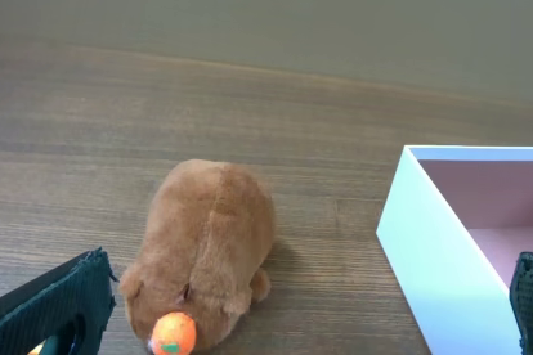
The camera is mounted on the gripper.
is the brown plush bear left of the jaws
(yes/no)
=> Yes
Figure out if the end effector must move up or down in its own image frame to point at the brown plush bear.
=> The gripper should go down.
